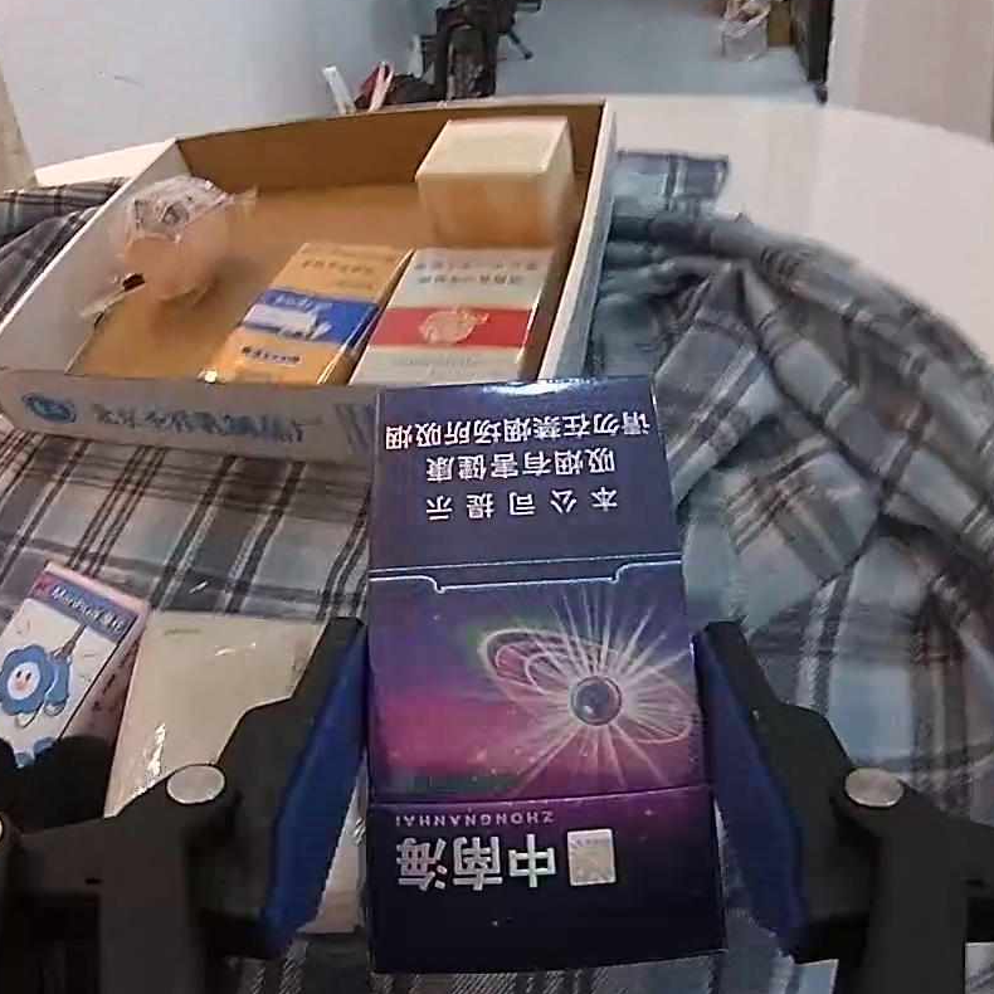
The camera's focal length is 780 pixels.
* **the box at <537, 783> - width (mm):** 47
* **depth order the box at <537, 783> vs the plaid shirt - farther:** plaid shirt
